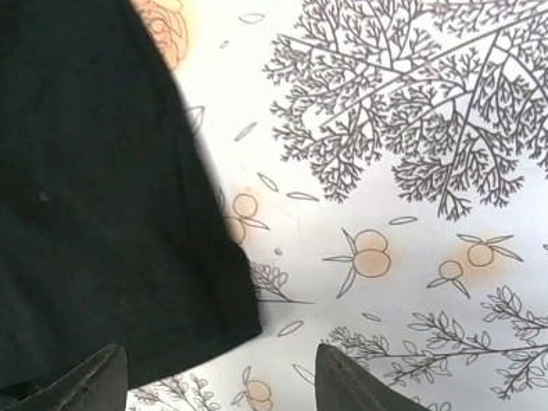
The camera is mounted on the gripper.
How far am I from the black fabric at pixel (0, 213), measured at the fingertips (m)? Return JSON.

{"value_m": 0.124}

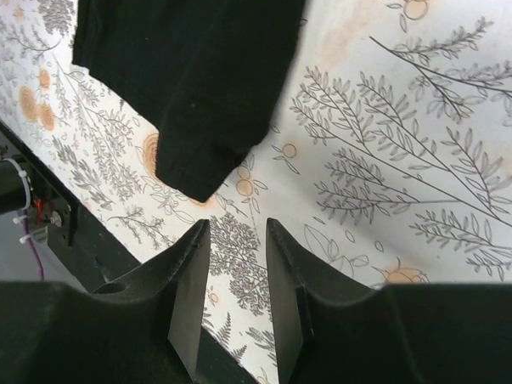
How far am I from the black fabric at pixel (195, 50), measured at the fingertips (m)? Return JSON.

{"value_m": 0.102}

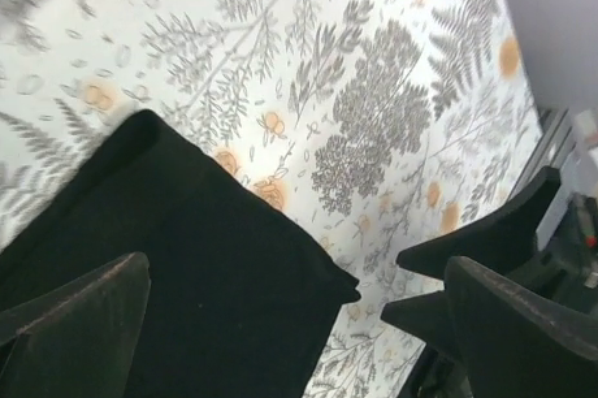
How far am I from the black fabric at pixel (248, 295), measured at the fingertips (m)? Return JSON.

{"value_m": 0.172}

